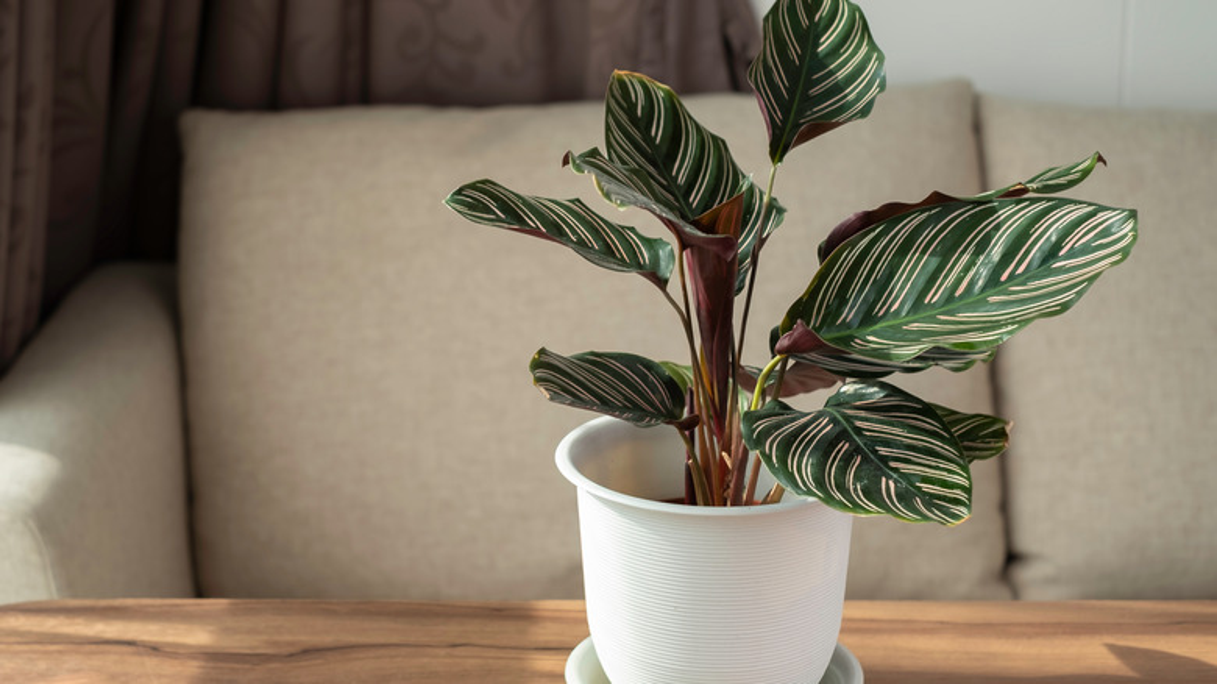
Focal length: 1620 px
depth from camera for the sofa cushion at [450, 333]
I need it in feet. Answer: 4.2 feet
Can you tell me whether the plant stem at [740, 345] or point [228, 294] is closer to the camera? Answer: the plant stem at [740, 345]
Would you say the pot rim or point [298, 467] is farther from the camera? Answer: point [298, 467]
Can you tell if the leaf with white stripes at [960, 274] is more than 1 foot away from the camera? Return a boolean. Answer: true
